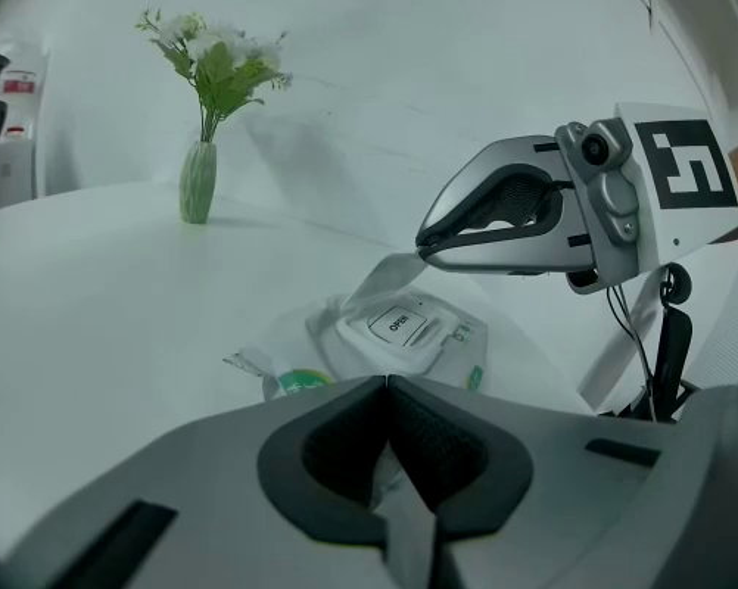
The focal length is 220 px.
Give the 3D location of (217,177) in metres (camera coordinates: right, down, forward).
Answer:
(-0.376, -0.274, 0.446)

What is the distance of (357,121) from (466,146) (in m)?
0.260

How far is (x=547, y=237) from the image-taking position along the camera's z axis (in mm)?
104

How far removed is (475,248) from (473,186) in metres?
0.041

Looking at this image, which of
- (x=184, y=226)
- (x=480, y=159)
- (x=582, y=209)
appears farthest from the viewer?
(x=184, y=226)

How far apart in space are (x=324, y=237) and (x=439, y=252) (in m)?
0.342

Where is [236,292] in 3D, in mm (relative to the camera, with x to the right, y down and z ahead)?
(-130, 0, 204)

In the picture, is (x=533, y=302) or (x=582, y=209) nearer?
(x=582, y=209)

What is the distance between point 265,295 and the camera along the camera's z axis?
21.5 centimetres

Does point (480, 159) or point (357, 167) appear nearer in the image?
point (480, 159)

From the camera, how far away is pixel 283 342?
0.383ft

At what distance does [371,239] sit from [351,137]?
0.240 meters

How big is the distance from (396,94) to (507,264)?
497mm

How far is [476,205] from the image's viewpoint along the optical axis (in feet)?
0.415

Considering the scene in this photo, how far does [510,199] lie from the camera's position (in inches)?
5.28

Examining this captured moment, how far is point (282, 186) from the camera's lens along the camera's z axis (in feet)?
1.524

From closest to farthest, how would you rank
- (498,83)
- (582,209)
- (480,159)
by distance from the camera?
(582,209) → (480,159) → (498,83)

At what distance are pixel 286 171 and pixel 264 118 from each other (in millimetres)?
139

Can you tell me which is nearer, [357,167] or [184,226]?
[184,226]

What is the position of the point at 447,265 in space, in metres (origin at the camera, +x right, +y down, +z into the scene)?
(0.047, -0.017, 0.129)

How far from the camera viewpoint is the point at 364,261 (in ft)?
1.261

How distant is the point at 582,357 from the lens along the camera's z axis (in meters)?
0.769

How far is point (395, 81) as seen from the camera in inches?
14.22
